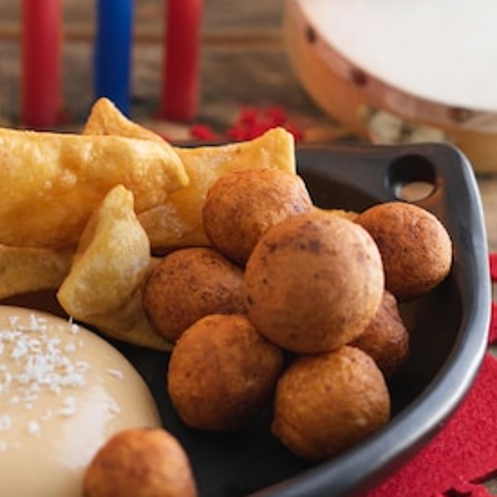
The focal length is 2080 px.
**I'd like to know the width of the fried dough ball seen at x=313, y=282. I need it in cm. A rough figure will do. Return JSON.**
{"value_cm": 4}

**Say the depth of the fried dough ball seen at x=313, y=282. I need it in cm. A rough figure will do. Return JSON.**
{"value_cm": 65}

